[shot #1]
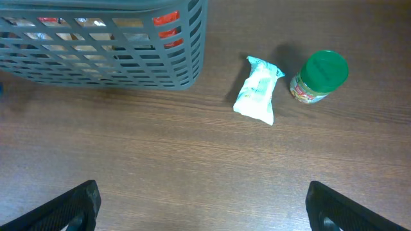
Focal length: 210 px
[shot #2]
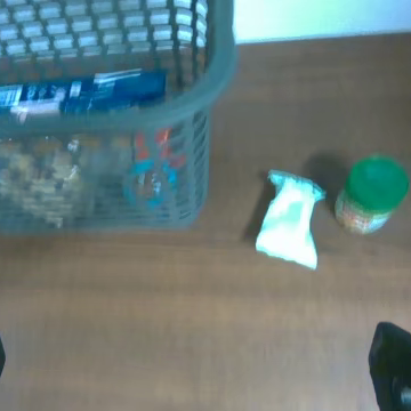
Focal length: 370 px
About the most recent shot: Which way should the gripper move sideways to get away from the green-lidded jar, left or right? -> left
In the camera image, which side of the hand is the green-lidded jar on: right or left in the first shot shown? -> right
